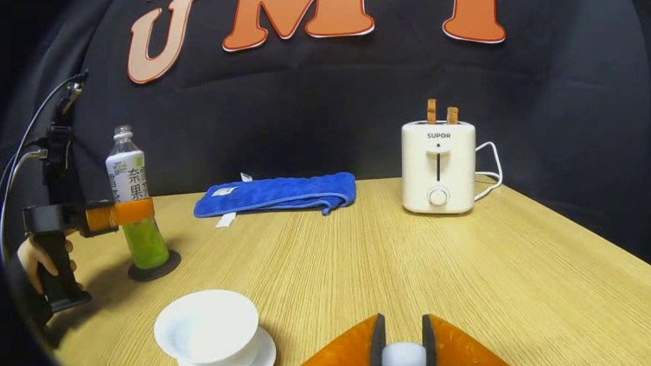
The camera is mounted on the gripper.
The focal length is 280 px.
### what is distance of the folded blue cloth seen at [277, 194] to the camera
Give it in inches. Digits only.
22.0

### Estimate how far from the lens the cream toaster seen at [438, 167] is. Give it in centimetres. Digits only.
40.5

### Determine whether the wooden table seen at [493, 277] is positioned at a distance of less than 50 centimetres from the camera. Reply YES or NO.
YES.

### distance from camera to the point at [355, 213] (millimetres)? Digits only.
499

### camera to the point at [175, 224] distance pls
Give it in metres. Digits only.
0.516

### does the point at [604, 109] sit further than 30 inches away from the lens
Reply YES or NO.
NO.

